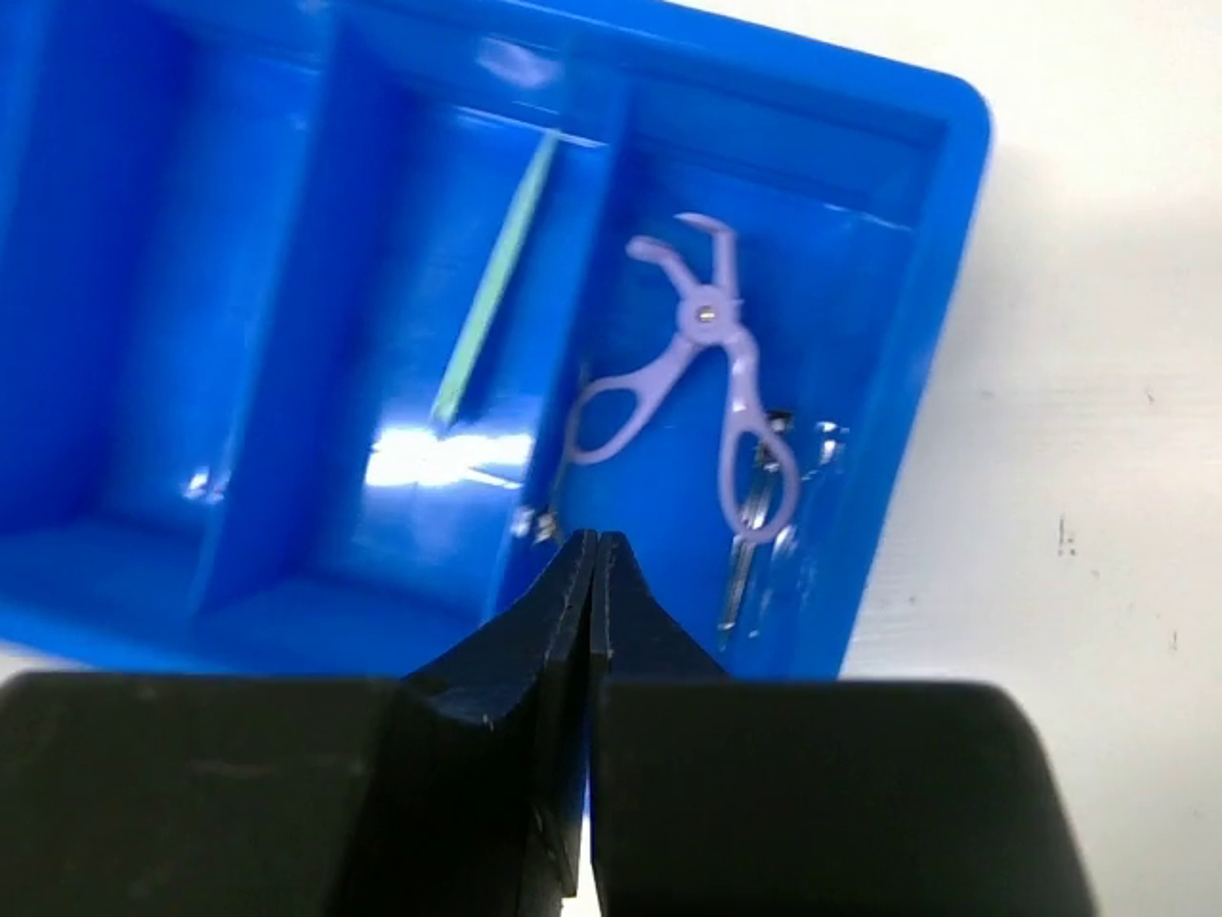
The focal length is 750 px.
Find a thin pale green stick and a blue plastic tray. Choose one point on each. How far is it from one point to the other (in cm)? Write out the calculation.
Thin pale green stick: at (503, 258), depth ≈ 25.2 cm
Blue plastic tray: at (256, 191), depth ≈ 26.4 cm
Offset in the image plane ≈ 9.4 cm
Depth offset = 26.4 - 25.2 = 1.2 cm
Distance = √(offset in the image plane² + depth offset²) = √(9.4² + 1.2²) = 9.5 cm
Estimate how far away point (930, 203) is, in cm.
17.8
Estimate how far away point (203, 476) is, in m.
0.27
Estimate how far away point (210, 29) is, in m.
0.26
